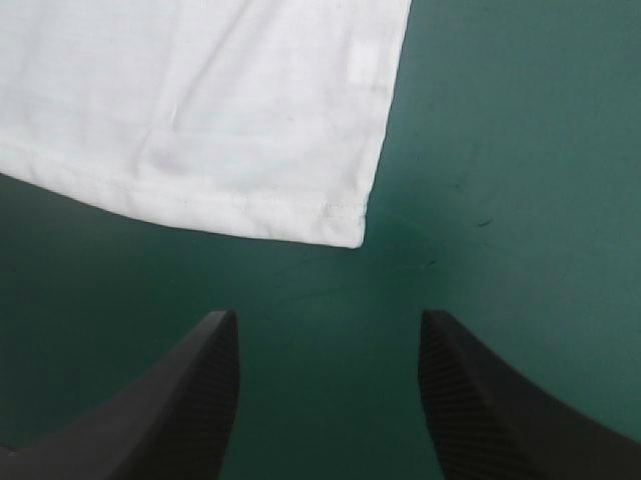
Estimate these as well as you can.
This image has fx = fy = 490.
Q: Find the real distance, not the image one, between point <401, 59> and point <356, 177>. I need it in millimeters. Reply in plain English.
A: Going straight from point <401, 59> to point <356, 177> covers 63 millimetres.
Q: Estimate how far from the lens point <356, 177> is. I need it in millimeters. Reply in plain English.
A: Seen from the camera, point <356, 177> lies at a depth of 248 millimetres.
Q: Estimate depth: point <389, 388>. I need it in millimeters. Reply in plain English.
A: The depth of point <389, 388> is 255 millimetres.
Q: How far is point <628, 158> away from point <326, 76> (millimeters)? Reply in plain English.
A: Measured in 3D, the distance from point <628, 158> to point <326, 76> is 148 millimetres.
